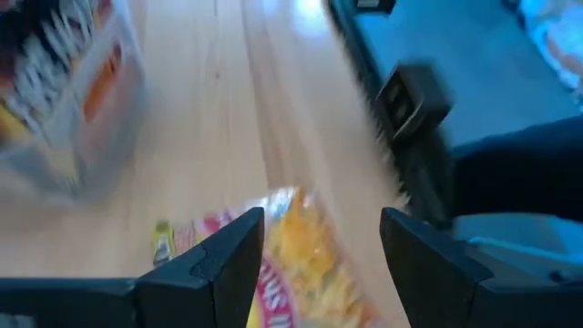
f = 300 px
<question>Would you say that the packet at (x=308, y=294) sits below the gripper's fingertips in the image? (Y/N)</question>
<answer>Y</answer>
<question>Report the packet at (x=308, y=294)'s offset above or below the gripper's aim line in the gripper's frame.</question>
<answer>7.4 cm down</answer>
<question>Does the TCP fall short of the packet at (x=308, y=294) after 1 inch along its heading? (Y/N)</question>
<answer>Y</answer>
